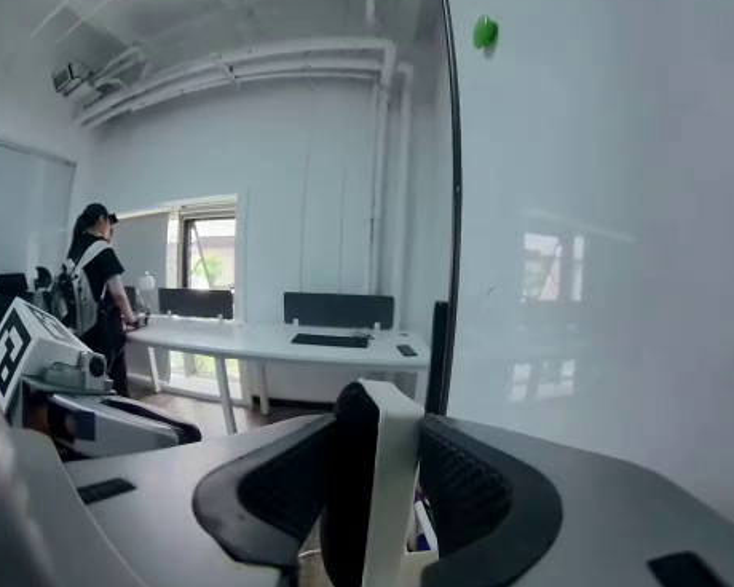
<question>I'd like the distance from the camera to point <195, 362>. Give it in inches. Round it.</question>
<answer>approximately 86 in</answer>
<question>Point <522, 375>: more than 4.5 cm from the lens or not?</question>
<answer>yes</answer>
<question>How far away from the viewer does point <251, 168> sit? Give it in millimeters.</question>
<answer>approximately 1753 mm</answer>
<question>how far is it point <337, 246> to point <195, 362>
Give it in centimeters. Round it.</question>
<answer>approximately 192 cm</answer>
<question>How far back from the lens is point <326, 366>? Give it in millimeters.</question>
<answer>approximately 1171 mm</answer>
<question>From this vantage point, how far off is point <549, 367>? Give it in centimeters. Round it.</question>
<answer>approximately 9 cm</answer>
